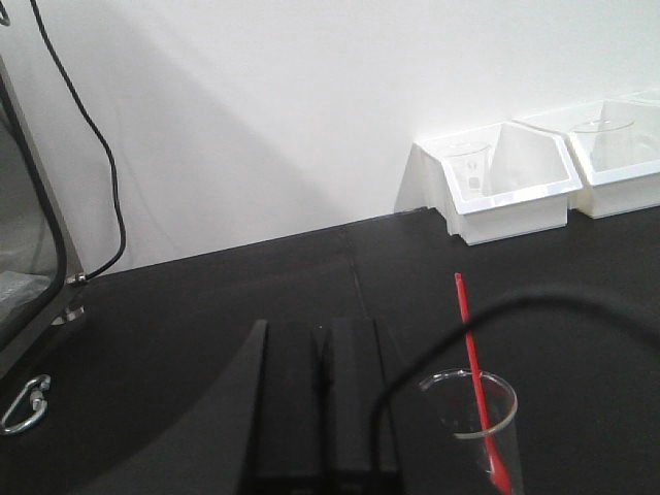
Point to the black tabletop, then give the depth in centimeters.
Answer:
(206, 300), 67.9 centimeters

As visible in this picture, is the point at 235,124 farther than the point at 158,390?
Yes

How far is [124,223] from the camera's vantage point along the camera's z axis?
85.6 cm

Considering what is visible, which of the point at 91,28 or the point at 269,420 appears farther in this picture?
the point at 91,28

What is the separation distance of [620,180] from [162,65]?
25.87 inches

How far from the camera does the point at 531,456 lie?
0.330 meters

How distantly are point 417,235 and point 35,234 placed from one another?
0.518 m

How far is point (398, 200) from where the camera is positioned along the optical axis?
0.863 m

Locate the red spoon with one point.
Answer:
(473, 350)

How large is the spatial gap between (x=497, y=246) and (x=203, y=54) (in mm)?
516

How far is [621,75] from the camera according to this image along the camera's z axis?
2.681 feet

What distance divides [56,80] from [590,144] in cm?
77.8

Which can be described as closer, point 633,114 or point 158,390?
point 158,390

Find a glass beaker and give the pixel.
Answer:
(451,410)

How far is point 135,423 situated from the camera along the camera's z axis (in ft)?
1.488

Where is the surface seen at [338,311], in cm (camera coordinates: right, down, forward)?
(2.1, 9.8, 57.3)

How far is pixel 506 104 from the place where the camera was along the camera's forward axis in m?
0.823

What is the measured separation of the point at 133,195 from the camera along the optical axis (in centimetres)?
84.5

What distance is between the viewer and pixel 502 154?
80.3 cm

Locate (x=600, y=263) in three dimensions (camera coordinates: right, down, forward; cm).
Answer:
(30.0, 4.1, 55.0)
